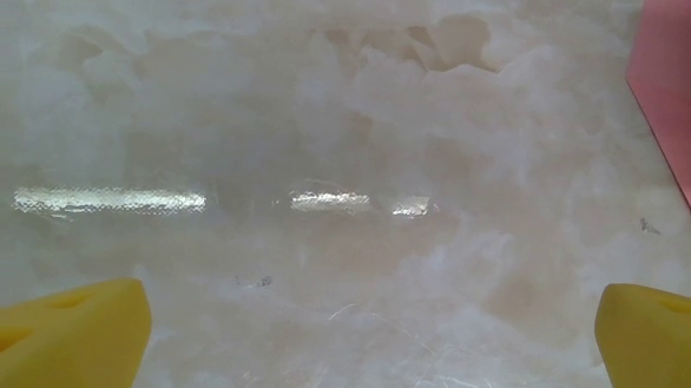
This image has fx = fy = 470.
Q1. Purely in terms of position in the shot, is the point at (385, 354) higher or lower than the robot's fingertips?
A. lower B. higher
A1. A. lower

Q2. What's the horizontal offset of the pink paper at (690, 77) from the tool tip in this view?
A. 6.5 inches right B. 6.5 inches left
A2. A. 6.5 inches right

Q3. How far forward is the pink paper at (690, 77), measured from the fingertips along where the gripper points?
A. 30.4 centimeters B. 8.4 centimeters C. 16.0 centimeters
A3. C. 16.0 centimeters

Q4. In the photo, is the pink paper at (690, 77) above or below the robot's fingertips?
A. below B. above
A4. B. above

